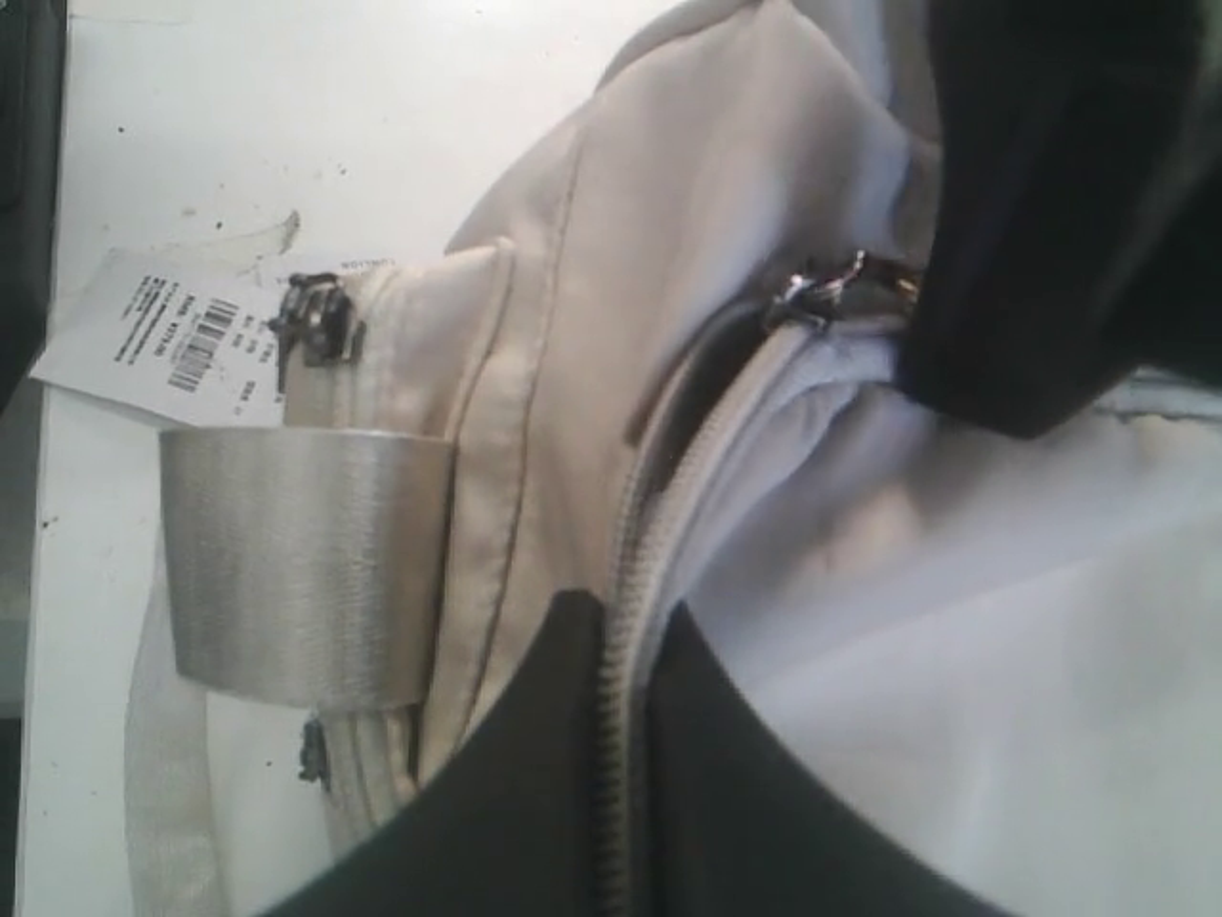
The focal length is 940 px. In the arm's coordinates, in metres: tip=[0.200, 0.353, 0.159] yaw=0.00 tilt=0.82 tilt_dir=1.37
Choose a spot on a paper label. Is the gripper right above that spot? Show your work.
Paper label: pixel (163, 325)
Going straight down, the gripper lands at: (482, 776)
Gap right in the picture ≈ -0.103 m
Gap up in the picture ≈ 0.122 m
Picture right, in the arm's axes = (cos(yaw), sin(yaw)) = (cos(0.00), sin(0.00)) = (1.000, 0.000)
Picture up, in the arm's axes = (-sin(yaw), cos(yaw)) = (0.000, 1.000)
Move = gap right · picture right + gap up · picture up = -0.103 · (1.000, 0.000) + 0.122 · (0.000, 1.000) = (-0.103, 0.122) m
Goal = tip + move = (0.200, 0.353) + (-0.103, 0.122) = (0.097, 0.475) m
Distance to move = √((-0.103)² + 0.122²) = 0.160 m
Lined up (within 0.02 m)? 0.160 ≥ 0.02, so no
